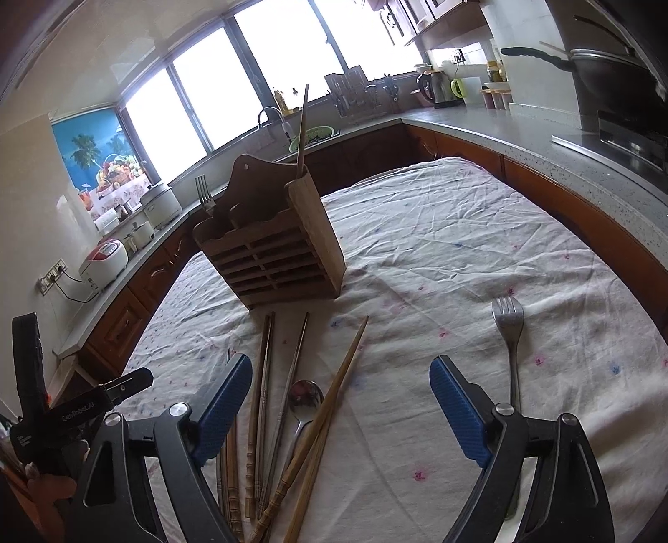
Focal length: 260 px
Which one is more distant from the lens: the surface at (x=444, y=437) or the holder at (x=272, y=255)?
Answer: the holder at (x=272, y=255)
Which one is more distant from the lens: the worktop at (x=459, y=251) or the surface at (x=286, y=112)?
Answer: the surface at (x=286, y=112)
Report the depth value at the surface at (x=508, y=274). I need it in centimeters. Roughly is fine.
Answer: 22 cm
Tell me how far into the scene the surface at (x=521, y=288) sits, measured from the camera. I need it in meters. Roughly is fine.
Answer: 0.20 m
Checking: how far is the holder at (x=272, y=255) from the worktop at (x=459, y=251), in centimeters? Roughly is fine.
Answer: 21 cm
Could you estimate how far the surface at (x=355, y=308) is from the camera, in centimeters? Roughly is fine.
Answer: 27 cm
